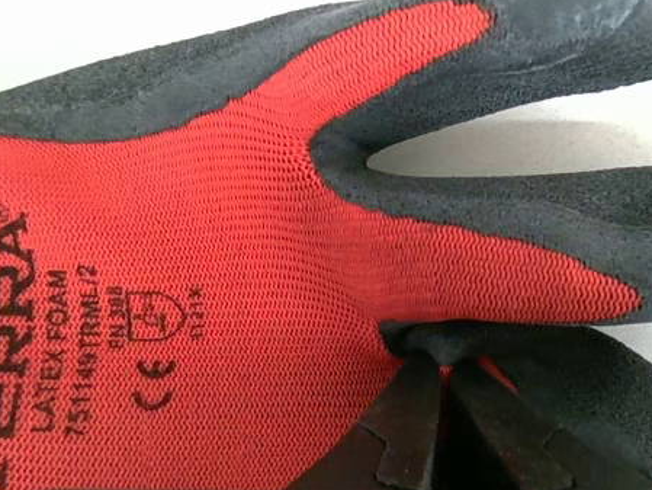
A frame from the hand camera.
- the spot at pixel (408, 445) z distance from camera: 6.6 centimetres
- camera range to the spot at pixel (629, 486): 5.4 centimetres
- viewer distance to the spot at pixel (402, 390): 8.4 centimetres
